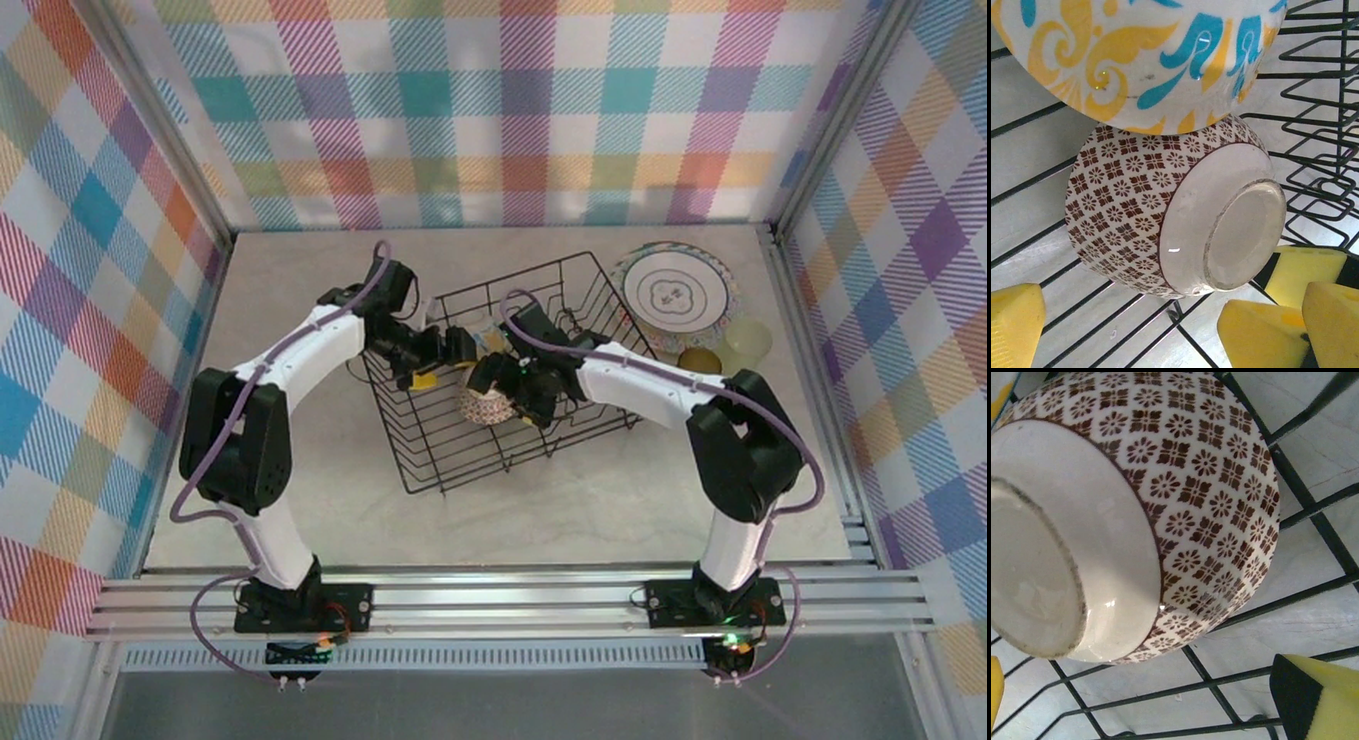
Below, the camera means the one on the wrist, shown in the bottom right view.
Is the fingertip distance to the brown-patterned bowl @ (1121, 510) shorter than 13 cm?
yep
